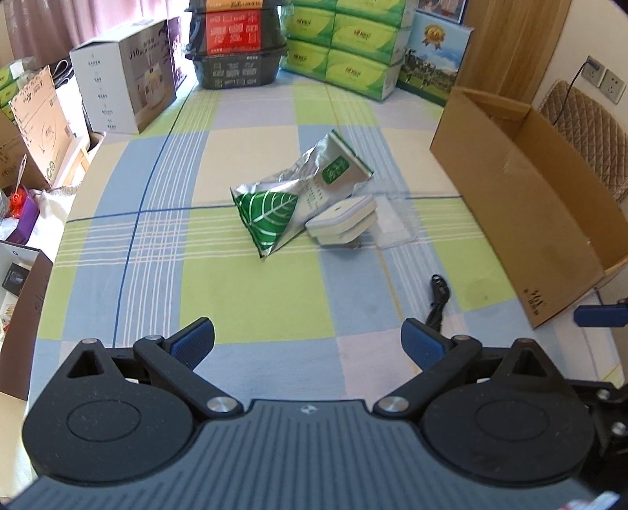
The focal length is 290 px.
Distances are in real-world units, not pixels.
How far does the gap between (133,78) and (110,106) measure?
72 millimetres

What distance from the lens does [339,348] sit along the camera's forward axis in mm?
257

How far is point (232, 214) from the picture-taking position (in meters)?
0.338

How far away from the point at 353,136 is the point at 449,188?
173 mm

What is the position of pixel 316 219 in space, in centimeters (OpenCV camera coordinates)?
(0.9, -3.1, 29.8)

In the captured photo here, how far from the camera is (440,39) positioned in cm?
44.7

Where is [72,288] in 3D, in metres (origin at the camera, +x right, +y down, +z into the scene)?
(-0.274, 0.045, 0.258)

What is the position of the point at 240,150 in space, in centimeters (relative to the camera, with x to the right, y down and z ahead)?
(-10.0, -14.7, 40.6)

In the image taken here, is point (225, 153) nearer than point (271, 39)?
Yes

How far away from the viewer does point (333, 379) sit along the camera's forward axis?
0.787 ft

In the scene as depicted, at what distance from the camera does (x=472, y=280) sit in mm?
311

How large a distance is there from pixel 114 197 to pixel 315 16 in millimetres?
499

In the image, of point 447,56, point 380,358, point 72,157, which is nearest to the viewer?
point 380,358

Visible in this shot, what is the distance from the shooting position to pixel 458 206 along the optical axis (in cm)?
38.2

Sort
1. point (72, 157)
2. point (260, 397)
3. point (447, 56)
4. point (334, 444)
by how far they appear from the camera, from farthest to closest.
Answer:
1. point (72, 157)
2. point (447, 56)
3. point (260, 397)
4. point (334, 444)

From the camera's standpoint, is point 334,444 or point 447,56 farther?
point 447,56

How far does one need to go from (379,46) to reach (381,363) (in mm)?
523

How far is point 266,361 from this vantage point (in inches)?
9.65

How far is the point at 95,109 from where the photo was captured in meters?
0.374

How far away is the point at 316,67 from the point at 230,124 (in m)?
0.253

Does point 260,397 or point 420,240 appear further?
point 420,240

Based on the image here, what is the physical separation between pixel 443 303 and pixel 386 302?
0.202ft

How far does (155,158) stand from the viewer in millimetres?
386
